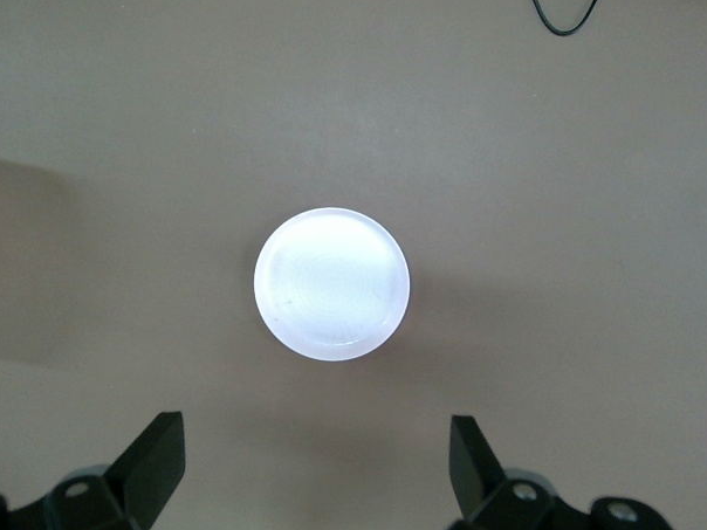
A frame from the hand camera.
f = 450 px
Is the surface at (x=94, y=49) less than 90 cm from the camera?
Yes.
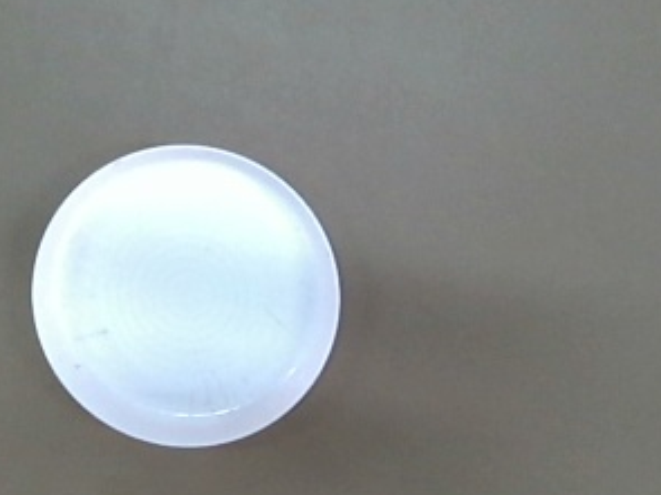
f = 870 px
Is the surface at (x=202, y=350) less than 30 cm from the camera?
No.
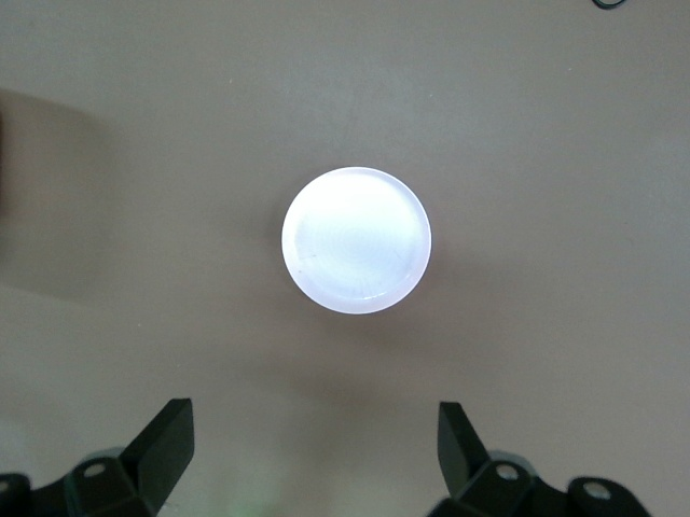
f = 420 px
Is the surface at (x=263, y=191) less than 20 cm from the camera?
No.
